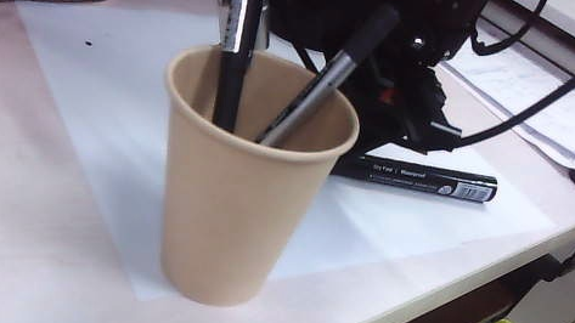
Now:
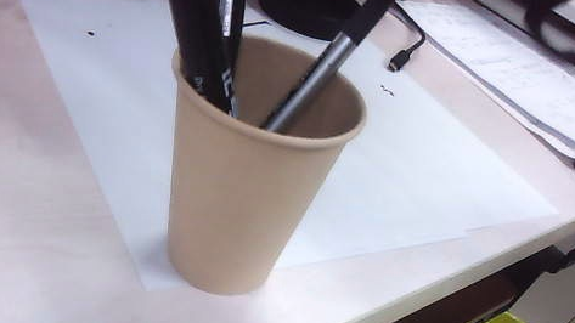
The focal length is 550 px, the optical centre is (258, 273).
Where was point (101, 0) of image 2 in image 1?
[100, 10]
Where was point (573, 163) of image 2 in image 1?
[568, 172]
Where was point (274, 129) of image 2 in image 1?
[268, 143]
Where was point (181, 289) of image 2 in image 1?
[178, 299]
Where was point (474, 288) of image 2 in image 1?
[470, 297]
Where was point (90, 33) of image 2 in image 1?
[88, 43]
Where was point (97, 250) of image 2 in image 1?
[95, 260]
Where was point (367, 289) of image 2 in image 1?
[363, 298]
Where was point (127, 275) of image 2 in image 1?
[124, 284]
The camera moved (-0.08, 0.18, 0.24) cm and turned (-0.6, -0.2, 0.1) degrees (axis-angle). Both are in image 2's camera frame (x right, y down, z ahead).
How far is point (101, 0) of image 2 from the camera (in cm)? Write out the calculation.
Match in image 1: (100, 10)
Lens distortion: small
With the camera's turn undone = (100, 10) rotated by (0.6, 0.2, -0.1) degrees = (101, 3)
Parallax in y = 3 - 0 = 3 px, too small to triangulate
Estimated depth ≈ 42.7 cm
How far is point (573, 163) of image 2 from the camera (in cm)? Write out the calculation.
Match in image 1: (568, 172)
Lens distortion: small
With the camera's turn undone = (568, 172) rotated by (0.6, 0.2, -0.1) degrees = (571, 165)
Parallax in x = 571 - 573 = -2 px, too small to triangulate
Estimated depth ≈ 46.2 cm
